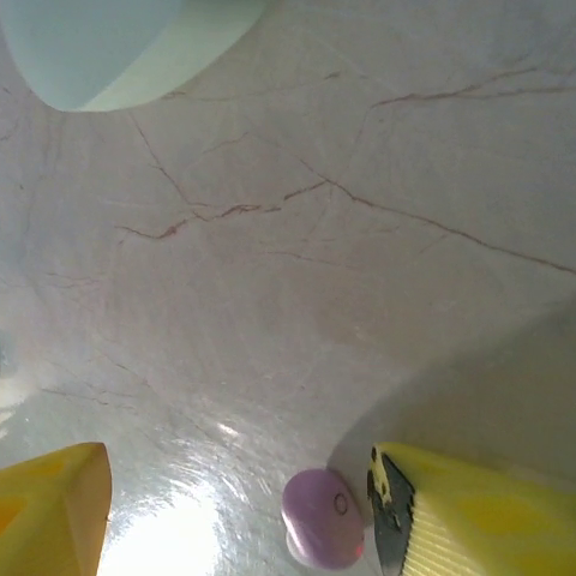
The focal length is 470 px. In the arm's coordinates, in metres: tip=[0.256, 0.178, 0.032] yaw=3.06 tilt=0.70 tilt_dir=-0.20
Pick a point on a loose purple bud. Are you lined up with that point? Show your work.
Loose purple bud: at (323, 534)
Where the gripper would land if lowered vertically: (301, 412)
Offset right in the picture ≈ 0.014 m
Offset up in the picture ≈ -0.019 m
Picture right, in the arm's axes = (cos(yaw), sin(yaw)) = (cos(3.06), sin(3.06)) = (-0.997, 0.082)
Picture up, in the arm's axes = (-sin(yaw), cos(yaw)) = (-0.082, -0.997)
Move = offset right * picture right + offset up * picture up = 0.014 * (-0.997, 0.082) + (-0.019) * (-0.082, -0.997) = (-0.012, 0.020) m
New position = tip + move = (0.256, 0.178) + (-0.012, 0.020) = (0.244, 0.198) m
Distance to move = sqrt((-0.012)^2 + 0.020^2) = 0.023 m
Lined up (within 0.02 m)? 0.023 >= 0.02, so no
